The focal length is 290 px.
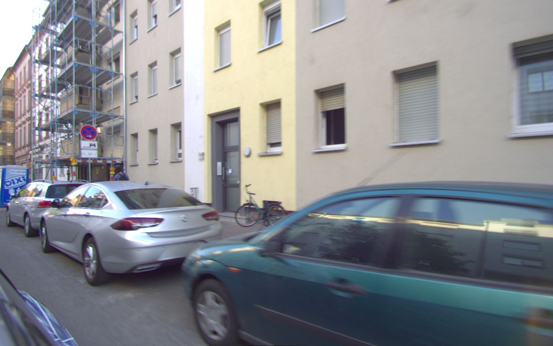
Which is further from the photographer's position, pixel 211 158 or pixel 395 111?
pixel 211 158

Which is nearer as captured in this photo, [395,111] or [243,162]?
[395,111]

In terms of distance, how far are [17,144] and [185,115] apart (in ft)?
125

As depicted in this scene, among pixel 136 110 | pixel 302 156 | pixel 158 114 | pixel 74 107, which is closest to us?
pixel 302 156

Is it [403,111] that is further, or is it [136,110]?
[136,110]

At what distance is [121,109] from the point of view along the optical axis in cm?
1456

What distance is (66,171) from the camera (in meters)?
18.0

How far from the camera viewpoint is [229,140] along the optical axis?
9416 millimetres

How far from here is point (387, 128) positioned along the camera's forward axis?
5597 millimetres

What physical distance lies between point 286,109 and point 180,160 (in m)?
5.03

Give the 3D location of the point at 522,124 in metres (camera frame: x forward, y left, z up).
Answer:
(4.54, -3.96, 0.73)

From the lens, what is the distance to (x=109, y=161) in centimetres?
1555

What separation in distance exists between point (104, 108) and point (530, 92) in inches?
707

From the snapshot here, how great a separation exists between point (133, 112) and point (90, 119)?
3.09 metres

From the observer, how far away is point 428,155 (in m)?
5.15

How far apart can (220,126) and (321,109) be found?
3963 mm

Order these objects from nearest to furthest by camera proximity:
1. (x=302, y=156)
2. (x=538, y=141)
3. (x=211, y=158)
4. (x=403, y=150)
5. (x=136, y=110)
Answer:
(x=538, y=141), (x=403, y=150), (x=302, y=156), (x=211, y=158), (x=136, y=110)

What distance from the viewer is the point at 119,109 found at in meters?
14.8

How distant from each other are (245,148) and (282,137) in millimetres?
1382

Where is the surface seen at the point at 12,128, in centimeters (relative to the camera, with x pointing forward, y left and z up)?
(3624, 3278, 534)

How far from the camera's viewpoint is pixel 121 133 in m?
14.5

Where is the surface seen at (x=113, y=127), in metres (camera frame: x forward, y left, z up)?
(15.39, 8.52, 2.33)

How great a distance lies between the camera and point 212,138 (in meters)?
9.49
